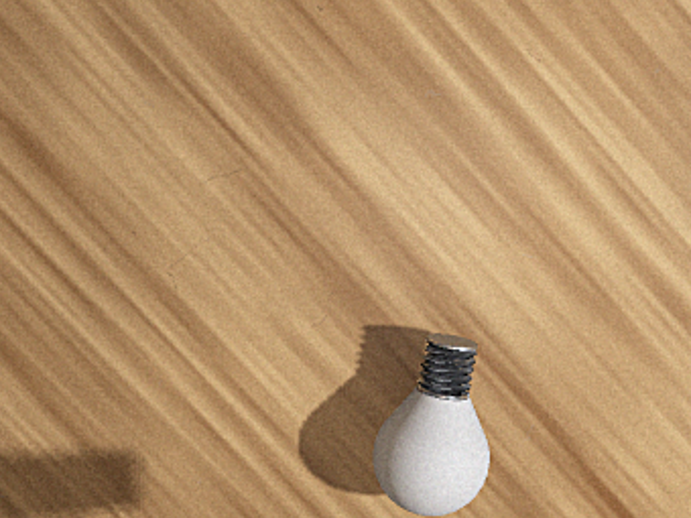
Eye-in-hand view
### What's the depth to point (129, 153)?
Around 273 mm.

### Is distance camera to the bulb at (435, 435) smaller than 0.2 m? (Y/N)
N.

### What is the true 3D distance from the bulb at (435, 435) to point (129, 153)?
Around 111 mm.

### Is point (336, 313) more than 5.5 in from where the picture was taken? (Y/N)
Y.

